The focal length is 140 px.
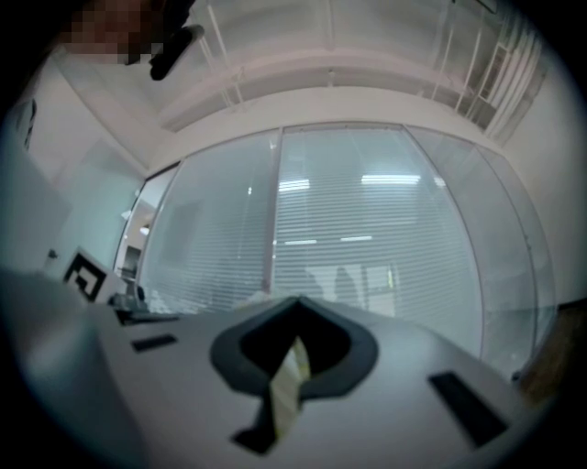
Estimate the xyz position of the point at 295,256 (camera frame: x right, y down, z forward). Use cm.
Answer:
(0.0, 11.0, 58.8)

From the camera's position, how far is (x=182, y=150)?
121.8 centimetres

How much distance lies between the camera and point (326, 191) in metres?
0.69

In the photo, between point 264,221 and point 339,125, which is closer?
point 264,221

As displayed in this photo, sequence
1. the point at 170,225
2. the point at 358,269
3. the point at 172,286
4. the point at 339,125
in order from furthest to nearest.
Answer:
the point at 339,125
the point at 170,225
the point at 172,286
the point at 358,269

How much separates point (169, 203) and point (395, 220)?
5.098 ft

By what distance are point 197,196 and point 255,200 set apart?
0.49m

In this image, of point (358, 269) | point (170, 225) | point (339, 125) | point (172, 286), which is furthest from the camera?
point (339, 125)

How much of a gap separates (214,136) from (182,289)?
4.743 feet

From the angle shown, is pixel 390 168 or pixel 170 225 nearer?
pixel 390 168

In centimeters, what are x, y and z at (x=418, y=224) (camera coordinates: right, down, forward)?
(58.2, -3.2, 52.6)

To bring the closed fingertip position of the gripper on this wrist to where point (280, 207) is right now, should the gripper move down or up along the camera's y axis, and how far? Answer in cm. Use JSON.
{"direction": "up", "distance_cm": 17.7}

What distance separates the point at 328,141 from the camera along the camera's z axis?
854 millimetres

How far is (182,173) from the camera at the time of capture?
102.2 cm

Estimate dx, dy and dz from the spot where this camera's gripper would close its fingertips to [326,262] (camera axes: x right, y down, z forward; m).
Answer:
(0.136, 0.075, 0.448)

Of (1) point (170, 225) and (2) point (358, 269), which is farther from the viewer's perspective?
(1) point (170, 225)

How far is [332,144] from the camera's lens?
2.740 ft

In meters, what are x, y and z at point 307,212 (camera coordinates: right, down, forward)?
(0.058, -0.095, 0.661)

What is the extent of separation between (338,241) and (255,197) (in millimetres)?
504

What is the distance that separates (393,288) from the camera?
1.508 ft

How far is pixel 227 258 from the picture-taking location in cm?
63.1

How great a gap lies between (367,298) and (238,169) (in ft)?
3.42

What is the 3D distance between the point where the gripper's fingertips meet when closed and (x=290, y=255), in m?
0.49

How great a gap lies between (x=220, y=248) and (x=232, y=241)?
77 millimetres

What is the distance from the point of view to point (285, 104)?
46.60 inches

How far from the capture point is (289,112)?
1.09m

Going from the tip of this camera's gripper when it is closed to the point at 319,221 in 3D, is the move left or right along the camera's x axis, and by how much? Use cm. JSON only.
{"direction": "right", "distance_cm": 11.7}
